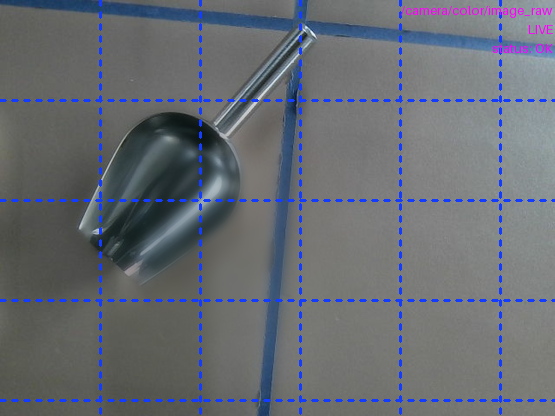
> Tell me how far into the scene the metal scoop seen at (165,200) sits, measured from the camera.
0.310 meters.
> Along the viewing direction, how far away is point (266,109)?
0.333 meters.
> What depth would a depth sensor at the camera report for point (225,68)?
0.330 meters.
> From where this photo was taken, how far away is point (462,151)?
0.339 meters.
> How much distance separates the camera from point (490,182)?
0.342 meters.
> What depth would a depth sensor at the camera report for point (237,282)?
0.344 meters.
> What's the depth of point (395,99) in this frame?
0.334 meters.
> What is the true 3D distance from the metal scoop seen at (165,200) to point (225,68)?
0.120 meters.
